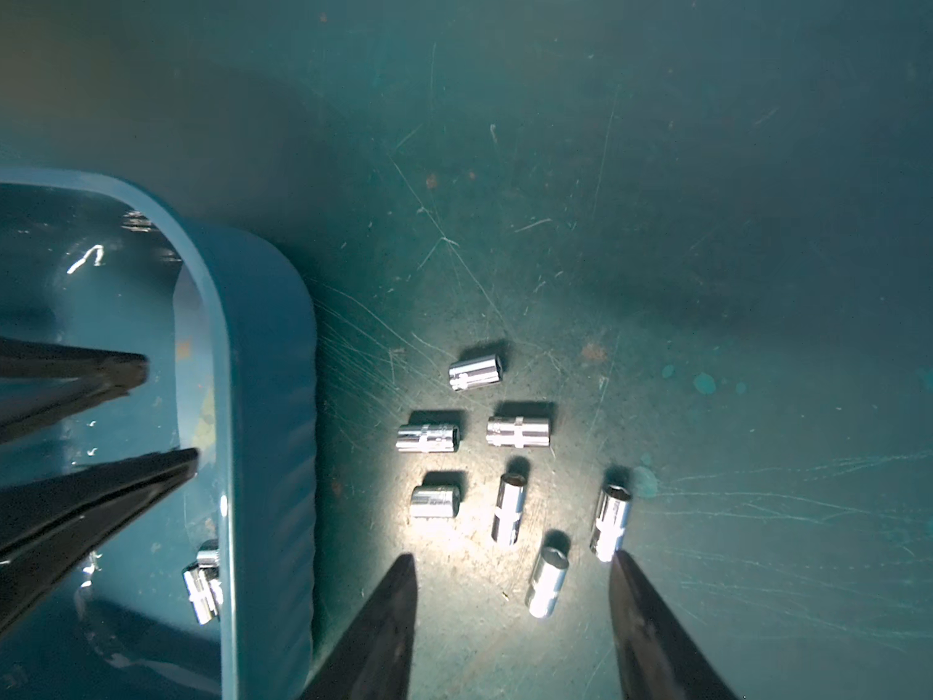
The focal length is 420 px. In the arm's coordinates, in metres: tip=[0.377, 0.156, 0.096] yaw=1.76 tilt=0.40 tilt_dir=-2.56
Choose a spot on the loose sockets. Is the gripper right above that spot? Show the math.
Loose sockets: at (519, 432)
Where the gripper would land: (536, 462)
Gap right in the image ≈ -0.006 m
Gap up in the image ≈ 0.014 m
Image right, in the arm's axes = (cos(yaw), sin(yaw)) = (cos(1.76), sin(1.76)) = (-0.188, 0.982)
Image up, in the arm's axes = (-sin(yaw), cos(yaw)) = (-0.982, -0.188)
Move = gap right · image right + gap up · image up = -0.006 · (-0.188, 0.982) + 0.014 · (-0.982, -0.188) = (-0.013, -0.009) m
New position = tip + move = (0.377, 0.156) + (-0.013, -0.009) = (0.364, 0.147) m
Length of the move = √((-0.013)² + (-0.009)²) = 0.016 m
Lined up (within 0.02 m)? 0.016 < 0.02, so yes
